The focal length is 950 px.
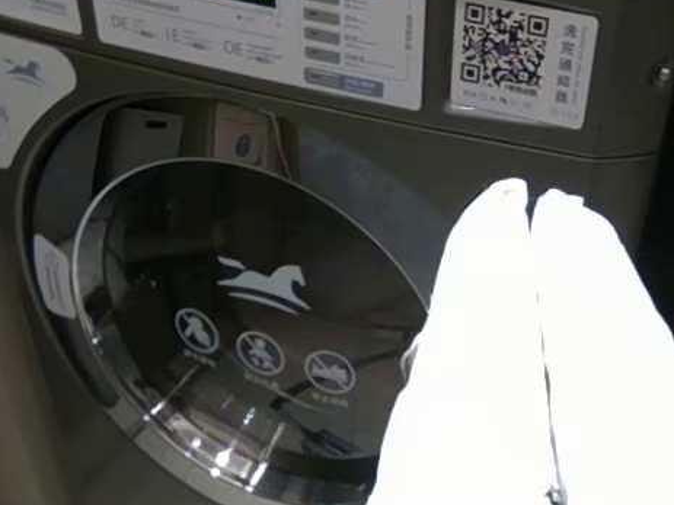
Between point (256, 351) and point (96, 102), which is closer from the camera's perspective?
point (96, 102)

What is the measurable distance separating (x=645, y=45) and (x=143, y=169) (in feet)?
1.559

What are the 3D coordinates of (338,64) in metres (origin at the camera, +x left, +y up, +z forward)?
(-0.001, 0.141, 0.724)

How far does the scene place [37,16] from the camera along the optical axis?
83.5 cm

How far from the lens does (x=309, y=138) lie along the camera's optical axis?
30.87 inches

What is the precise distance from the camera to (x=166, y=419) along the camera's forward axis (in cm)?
112.0

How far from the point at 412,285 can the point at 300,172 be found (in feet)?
0.451

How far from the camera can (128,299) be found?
1036 millimetres

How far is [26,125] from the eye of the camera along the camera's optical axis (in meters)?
0.925

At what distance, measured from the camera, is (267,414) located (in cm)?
104.1

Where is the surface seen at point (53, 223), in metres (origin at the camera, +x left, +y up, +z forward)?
(0.287, 0.030, 1.006)

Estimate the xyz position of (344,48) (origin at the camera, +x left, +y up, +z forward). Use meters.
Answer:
(-0.006, 0.151, 0.713)

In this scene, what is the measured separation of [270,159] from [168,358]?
341 mm

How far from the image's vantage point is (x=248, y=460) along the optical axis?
3.588ft

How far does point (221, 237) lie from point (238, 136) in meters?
0.133

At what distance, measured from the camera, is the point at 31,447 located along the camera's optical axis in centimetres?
132.4

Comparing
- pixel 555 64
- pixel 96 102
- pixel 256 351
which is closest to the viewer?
pixel 555 64

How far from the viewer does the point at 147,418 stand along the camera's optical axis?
1128 millimetres

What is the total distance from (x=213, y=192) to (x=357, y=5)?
0.865 feet

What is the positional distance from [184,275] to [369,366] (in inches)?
8.19

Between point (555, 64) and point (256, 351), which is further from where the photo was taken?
point (256, 351)

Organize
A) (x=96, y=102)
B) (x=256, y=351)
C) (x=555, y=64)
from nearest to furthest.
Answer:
1. (x=555, y=64)
2. (x=96, y=102)
3. (x=256, y=351)
